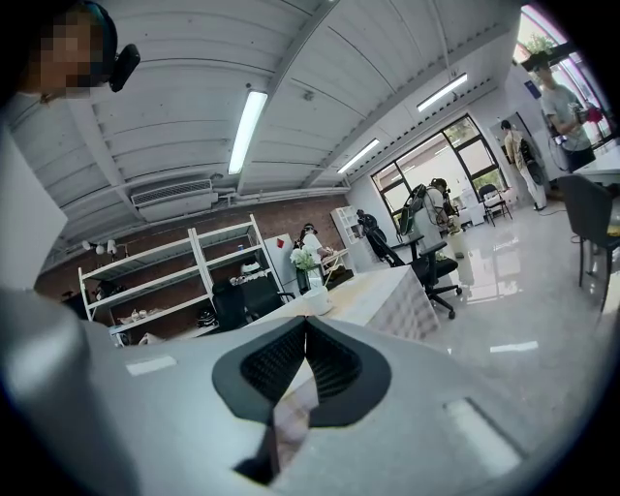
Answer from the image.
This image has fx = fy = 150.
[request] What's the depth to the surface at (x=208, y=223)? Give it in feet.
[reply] 8
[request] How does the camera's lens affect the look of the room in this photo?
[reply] The wide fisheye lens makes the room look curved and leaves the corners dark.
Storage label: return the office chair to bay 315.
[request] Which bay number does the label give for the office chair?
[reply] Bay 315
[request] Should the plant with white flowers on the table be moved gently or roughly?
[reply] Gently
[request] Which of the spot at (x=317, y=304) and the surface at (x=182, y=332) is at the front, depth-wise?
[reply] spot at (x=317, y=304)
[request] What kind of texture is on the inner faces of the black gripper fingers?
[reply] Ridged or grooved
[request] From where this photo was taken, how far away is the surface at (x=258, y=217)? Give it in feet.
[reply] 10
